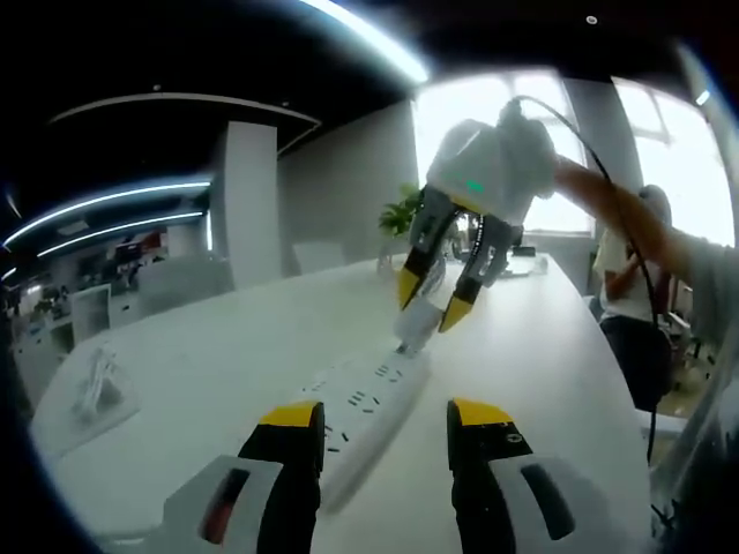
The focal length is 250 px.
Which of these is closer to the viewer: the white power strip at column 367, row 407 or the white desk at column 207, row 357? Use a full sentence.
Answer: Between the white power strip at column 367, row 407 and the white desk at column 207, row 357, the one that comes first in depth is the white power strip.
The potted plant at column 401, row 214 — depth, in inches? Use a full sentence.
Answer: The potted plant at column 401, row 214 lies at roughly 37.6 inches from the camera.
The small white charger at column 417, row 326 is less than 5.5 inches from camera, true? (yes/no)
Answer: No.
does point column 300, row 185 sit closer to the lens than point column 487, row 401 does
(yes/no)
Answer: No.
